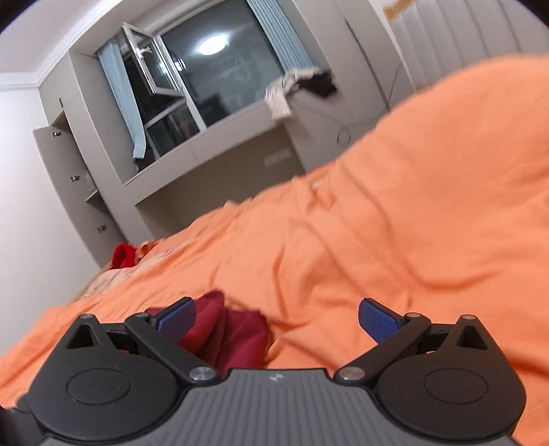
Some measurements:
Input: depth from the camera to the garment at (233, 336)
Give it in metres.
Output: Around 0.276 m
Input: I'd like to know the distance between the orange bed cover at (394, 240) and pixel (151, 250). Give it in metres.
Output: Around 1.342 m
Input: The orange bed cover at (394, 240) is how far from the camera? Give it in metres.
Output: Around 0.287 m
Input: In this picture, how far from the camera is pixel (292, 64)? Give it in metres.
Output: Around 1.761 m
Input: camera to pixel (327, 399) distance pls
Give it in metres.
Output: Around 0.050 m
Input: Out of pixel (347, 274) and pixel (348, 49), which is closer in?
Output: Pixel (347, 274)
